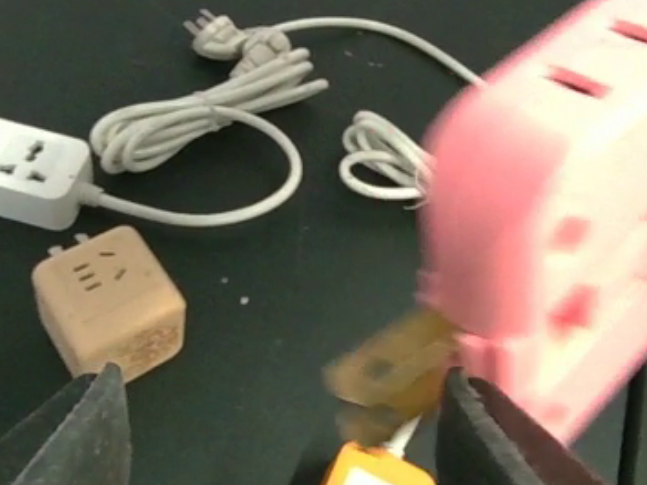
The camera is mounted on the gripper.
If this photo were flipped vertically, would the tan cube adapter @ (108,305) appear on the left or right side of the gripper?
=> left
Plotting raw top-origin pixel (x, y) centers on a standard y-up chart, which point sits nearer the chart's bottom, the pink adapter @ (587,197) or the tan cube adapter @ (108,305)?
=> the pink adapter
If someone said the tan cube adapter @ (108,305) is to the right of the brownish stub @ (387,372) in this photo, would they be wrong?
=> yes
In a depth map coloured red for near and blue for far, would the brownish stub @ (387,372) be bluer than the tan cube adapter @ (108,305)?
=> no
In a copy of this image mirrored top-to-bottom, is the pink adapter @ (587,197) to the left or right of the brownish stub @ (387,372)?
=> right
